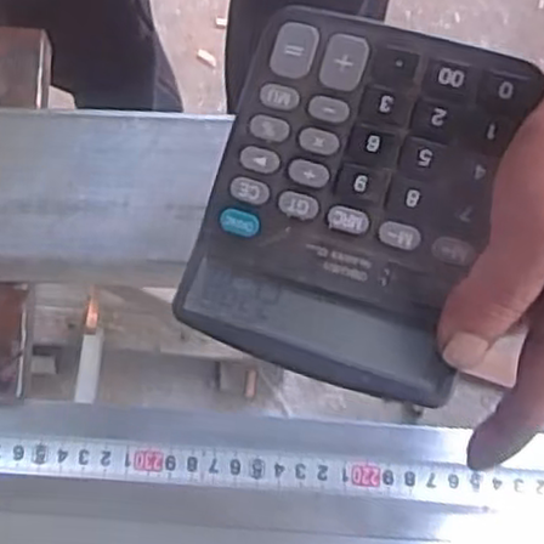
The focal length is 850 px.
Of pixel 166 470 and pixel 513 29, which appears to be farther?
pixel 513 29

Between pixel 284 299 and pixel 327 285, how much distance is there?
0.060ft

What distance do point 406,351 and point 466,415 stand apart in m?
0.875

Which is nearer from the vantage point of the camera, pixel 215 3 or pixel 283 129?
pixel 283 129

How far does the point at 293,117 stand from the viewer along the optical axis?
1.166ft

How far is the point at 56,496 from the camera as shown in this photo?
0.391m

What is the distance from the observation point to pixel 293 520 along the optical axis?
40.2 cm

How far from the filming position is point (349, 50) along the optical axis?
0.352 m

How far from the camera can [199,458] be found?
0.390 m

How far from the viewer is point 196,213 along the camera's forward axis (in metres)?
0.405

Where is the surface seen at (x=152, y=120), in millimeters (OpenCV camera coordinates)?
(-59, -75, 412)

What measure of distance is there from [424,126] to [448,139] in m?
0.011

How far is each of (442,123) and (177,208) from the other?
0.132m

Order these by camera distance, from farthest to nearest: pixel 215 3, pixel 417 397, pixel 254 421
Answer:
1. pixel 215 3
2. pixel 254 421
3. pixel 417 397

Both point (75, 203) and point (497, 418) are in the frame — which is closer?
point (497, 418)

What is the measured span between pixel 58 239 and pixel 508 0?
46.18 inches

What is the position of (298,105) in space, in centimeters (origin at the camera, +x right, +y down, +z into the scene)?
(1.1, -7.0, 35.5)

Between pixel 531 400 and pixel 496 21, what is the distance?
1165 mm

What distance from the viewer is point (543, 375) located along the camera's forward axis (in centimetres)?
34.2

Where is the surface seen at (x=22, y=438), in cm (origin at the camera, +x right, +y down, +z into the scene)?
(-11.5, 7.7, 38.2)

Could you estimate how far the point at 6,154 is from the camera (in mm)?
404

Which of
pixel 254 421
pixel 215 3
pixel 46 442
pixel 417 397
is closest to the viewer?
pixel 417 397

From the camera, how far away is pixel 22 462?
38.0cm
